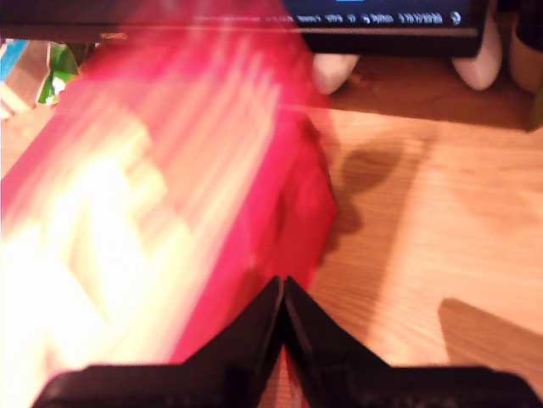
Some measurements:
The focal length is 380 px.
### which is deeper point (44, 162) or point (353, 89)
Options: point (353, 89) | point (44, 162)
point (353, 89)

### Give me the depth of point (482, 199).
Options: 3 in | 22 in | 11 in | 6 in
11 in

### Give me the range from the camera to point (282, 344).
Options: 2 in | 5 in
5 in

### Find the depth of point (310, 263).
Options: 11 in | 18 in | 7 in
11 in

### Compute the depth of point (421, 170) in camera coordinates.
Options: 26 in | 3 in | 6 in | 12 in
12 in

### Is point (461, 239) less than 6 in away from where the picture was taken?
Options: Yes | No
No

